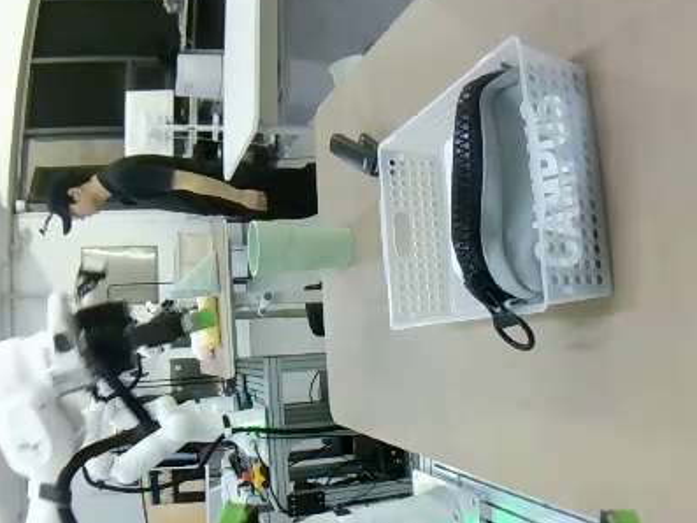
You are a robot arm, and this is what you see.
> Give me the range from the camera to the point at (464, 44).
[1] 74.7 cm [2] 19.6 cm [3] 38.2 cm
1
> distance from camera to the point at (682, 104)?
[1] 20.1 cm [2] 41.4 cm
2
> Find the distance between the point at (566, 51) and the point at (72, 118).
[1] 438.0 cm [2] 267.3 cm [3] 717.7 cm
1
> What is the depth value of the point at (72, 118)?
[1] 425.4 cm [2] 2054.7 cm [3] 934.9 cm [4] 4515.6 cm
1
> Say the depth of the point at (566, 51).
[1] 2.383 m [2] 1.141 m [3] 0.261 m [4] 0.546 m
4
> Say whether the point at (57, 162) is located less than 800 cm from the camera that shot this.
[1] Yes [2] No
1
